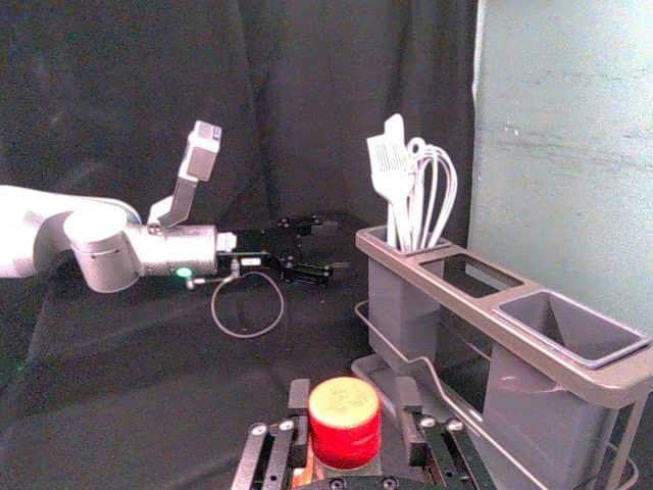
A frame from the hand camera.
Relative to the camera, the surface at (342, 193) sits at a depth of 38.5 in.
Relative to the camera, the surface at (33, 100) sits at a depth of 27.5 in.
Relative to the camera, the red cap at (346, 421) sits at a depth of 6.1 in.
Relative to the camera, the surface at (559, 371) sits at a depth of 7.7 in.
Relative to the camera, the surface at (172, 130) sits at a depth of 30.4 in.
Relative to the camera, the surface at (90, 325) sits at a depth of 20.7 in.
